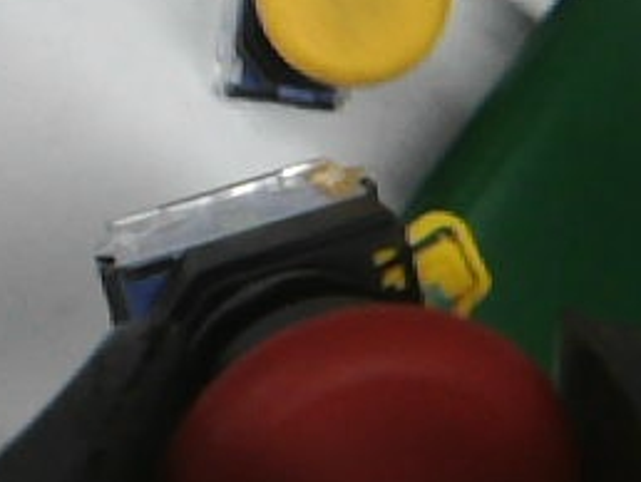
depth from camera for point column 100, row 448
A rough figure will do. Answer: roughly 10 centimetres
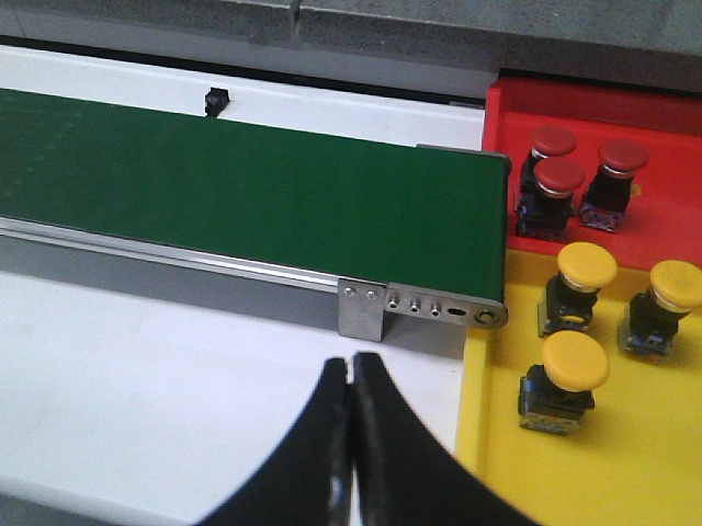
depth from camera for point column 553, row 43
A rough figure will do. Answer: roughly 53 centimetres
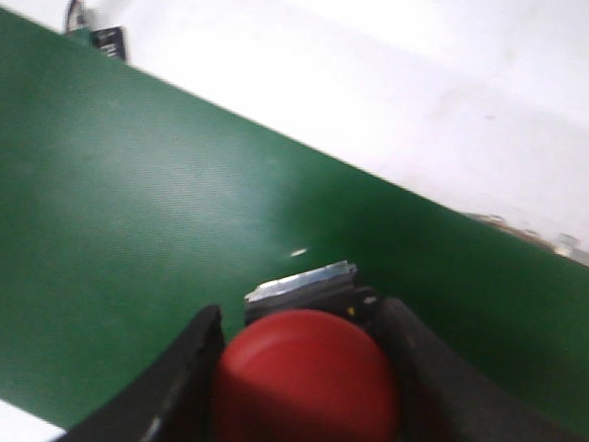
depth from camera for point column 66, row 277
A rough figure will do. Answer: roughly 21 centimetres
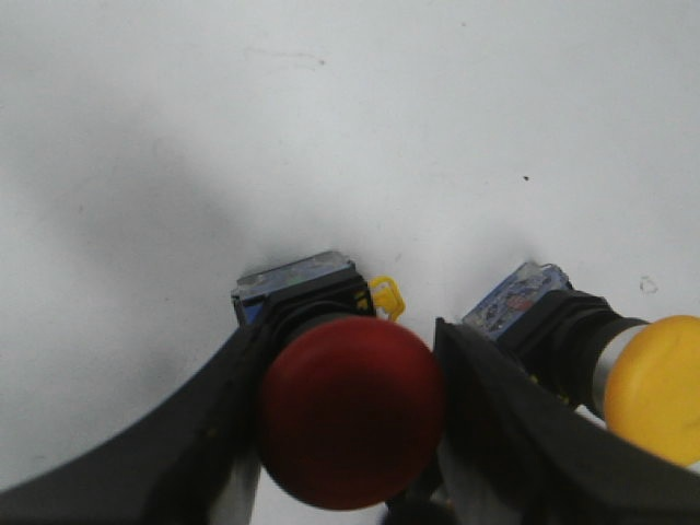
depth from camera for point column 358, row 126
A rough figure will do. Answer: roughly 17 centimetres
